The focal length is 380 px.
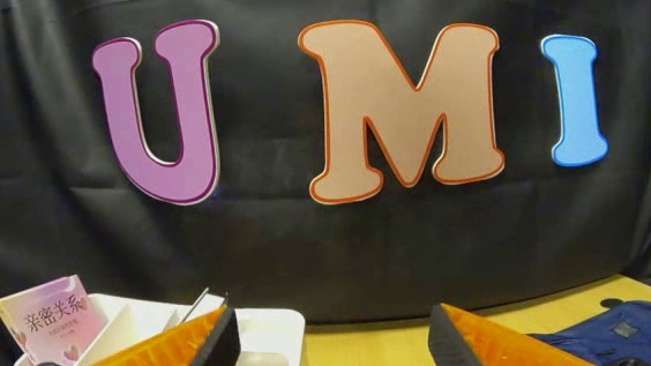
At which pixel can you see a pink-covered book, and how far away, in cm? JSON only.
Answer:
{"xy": [51, 318], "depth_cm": 35.5}

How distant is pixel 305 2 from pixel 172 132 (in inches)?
12.61

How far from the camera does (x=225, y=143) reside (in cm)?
55.8

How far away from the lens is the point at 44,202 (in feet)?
1.792

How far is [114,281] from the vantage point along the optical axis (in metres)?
0.621

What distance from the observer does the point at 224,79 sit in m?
0.542

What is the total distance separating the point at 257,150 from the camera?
22.08 inches

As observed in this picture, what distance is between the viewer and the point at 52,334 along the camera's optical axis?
0.343 meters

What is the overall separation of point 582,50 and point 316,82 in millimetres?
521

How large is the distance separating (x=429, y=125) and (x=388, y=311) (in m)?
0.387

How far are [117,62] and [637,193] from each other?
108.2cm

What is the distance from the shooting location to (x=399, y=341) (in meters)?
0.632

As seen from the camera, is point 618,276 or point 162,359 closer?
point 162,359

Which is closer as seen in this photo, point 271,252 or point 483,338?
point 483,338

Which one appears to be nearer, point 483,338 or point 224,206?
point 483,338

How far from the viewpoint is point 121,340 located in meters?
0.429

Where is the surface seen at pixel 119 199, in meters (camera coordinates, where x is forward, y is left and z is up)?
(0.581, 0.363, -0.041)

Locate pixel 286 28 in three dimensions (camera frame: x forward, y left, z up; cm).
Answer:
(53.0, 6.2, 27.4)

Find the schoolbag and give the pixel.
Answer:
(637, 336)
